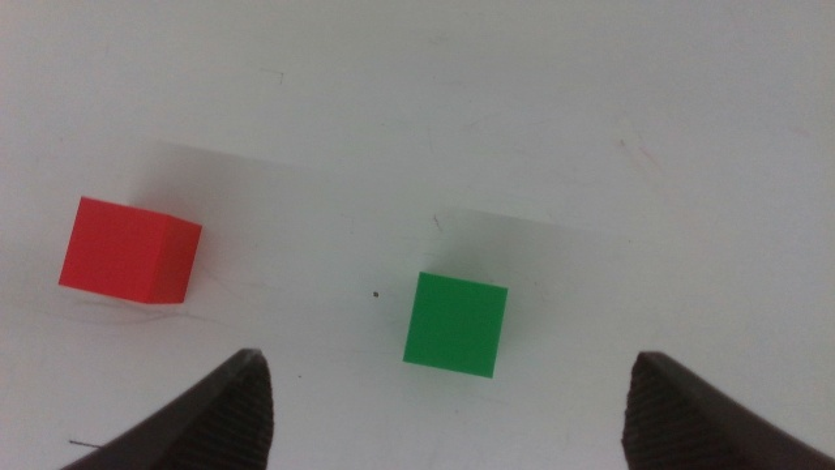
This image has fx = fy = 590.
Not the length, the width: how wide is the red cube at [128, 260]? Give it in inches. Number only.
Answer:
1.8
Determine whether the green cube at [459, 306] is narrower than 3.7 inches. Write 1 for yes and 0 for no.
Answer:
1
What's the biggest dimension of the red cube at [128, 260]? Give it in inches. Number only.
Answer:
2.9
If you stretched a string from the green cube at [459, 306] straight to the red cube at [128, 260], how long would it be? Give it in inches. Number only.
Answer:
6.9
